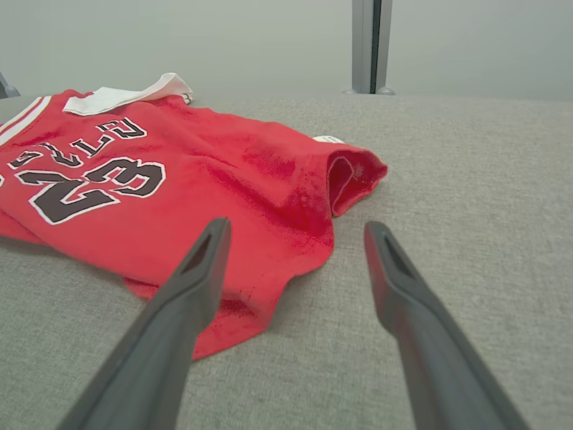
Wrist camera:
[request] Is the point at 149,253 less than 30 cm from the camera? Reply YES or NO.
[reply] YES
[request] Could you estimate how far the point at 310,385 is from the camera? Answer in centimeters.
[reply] It's 14.6 cm away.
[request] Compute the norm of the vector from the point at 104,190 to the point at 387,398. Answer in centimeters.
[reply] My estimate is 21.7 cm.
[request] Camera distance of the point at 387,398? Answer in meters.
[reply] Somewhere near 0.138 m.
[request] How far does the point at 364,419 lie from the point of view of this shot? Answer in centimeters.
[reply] Looks like 13.4 cm.
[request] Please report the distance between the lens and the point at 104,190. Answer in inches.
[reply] It's about 9.4 in away.
